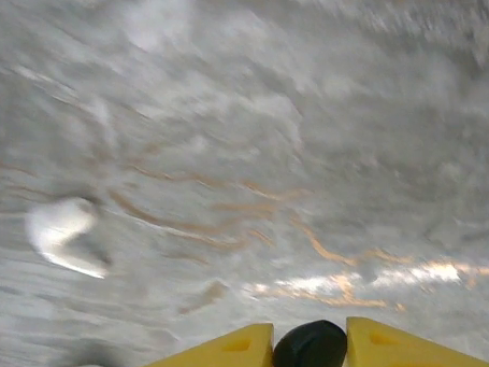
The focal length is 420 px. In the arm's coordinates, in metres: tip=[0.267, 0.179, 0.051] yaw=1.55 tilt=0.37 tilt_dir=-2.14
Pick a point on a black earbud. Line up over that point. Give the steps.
Black earbud: pixel (310, 354)
Spot straight below the gripper: (310, 342)
Offset right in the image ≈ 0.001 m
Offset up in the image ≈ 0.000 m
Image right, in the arm's axes = (cos(yaw), sin(yaw)) = (cos(1.55), sin(1.55)) = (0.021, 1.000)
Image up, in the arm's axes = (-sin(yaw), cos(yaw)) = (-1.000, 0.021)
Move = offset right × image right + offset up × image up = 0.001 × (0.021, 1.000) + 0.000 × (-1.000, 0.021) = (0.000, 0.001) m
New position = tip + move = (0.267, 0.179) + (0.000, 0.001) = (0.267, 0.180) m
Distance to move = √(0.000² + 0.001²) = 0.001 m
Lined up to begin with (within 0.02 m)? 0.001 < 0.02, so yes
